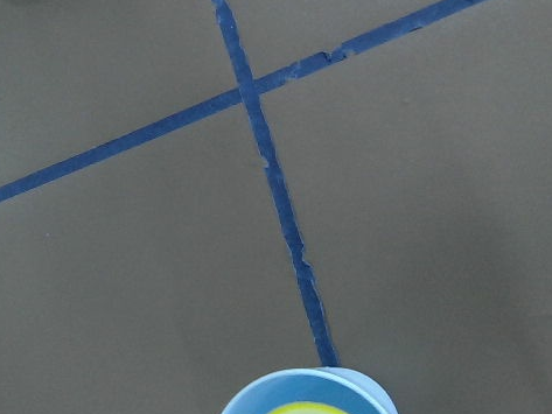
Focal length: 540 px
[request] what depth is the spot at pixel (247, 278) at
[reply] It's 29.8 cm away.
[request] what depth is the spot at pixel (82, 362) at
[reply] It's 31.8 cm away.
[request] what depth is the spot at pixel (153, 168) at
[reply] It's 32.4 cm away.
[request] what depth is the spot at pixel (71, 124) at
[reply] It's 34.5 cm away.
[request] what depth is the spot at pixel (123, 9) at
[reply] It's 34.8 cm away.
